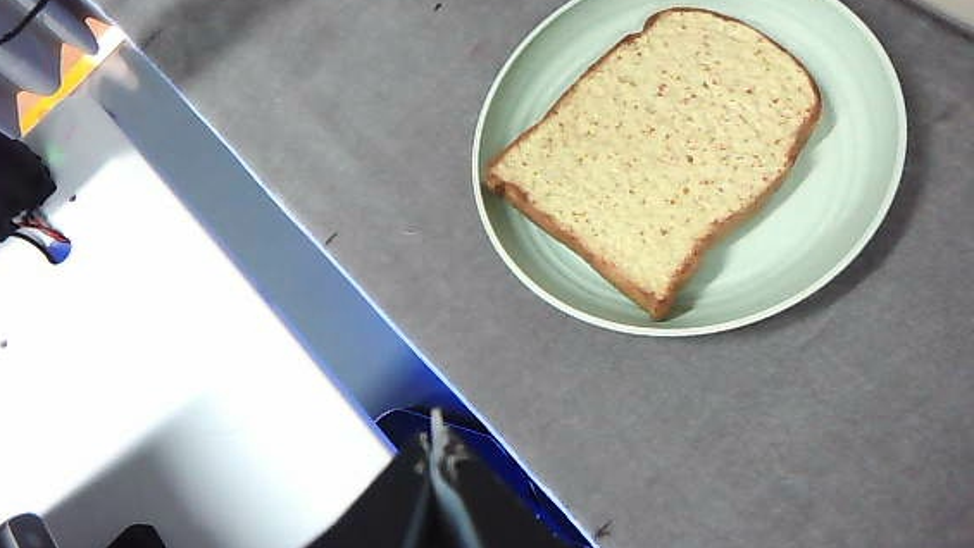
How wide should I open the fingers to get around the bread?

Approx. 14.2 cm

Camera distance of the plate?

Approx. 36.0 cm

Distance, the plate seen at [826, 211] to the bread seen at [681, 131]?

Approx. 7.7 cm

